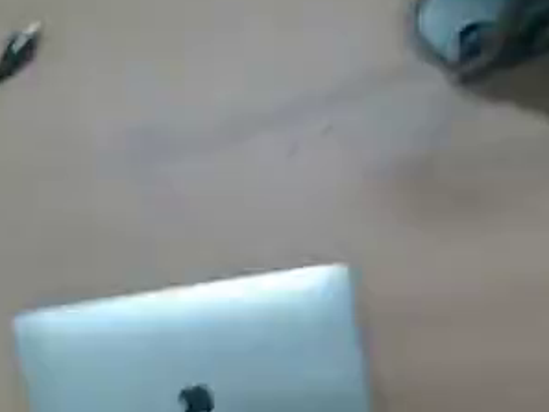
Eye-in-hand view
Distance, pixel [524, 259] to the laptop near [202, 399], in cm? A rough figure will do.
It comes to 31 centimetres.
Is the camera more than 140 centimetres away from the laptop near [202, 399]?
No
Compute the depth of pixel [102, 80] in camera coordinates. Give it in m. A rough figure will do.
Around 0.63 metres.
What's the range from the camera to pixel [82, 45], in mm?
Somewhere near 633 millimetres.
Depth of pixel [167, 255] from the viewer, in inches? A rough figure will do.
I'd estimate 25 inches.
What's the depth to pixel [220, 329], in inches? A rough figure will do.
25 inches from the camera.
